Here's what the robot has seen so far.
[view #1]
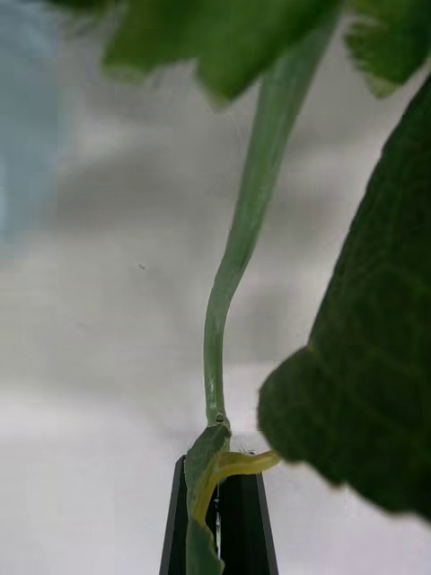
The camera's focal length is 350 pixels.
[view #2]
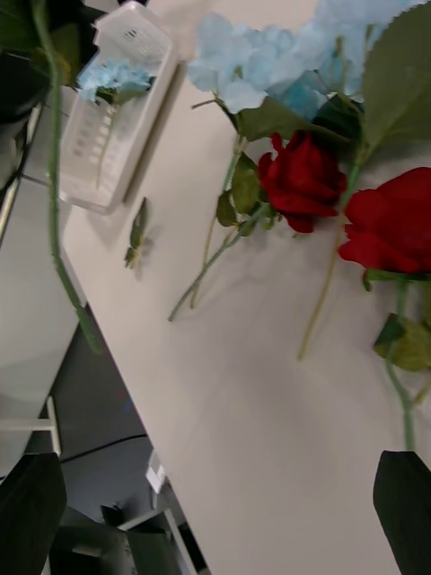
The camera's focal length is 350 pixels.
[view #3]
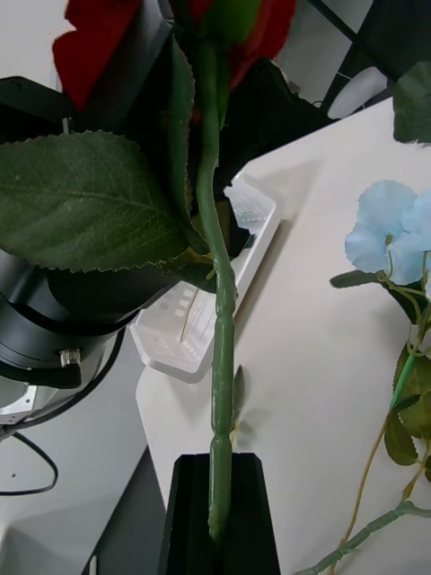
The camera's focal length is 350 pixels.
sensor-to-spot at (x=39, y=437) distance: 239.7 centimeters
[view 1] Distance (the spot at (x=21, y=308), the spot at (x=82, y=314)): 2.0 centimeters
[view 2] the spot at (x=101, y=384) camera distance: 243.4 centimeters
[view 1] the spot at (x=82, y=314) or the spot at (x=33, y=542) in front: The spot at (x=82, y=314)
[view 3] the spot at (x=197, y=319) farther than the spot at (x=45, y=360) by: 58.4 centimeters
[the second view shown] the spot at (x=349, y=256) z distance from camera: 24.5 centimeters
